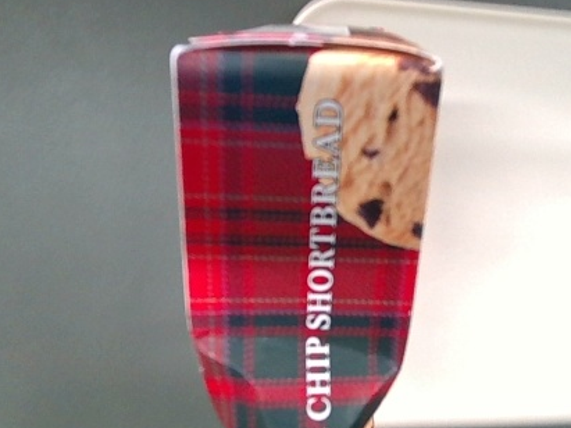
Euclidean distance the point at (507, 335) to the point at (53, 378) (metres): 0.261
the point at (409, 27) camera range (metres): 0.269
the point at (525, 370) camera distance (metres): 0.318
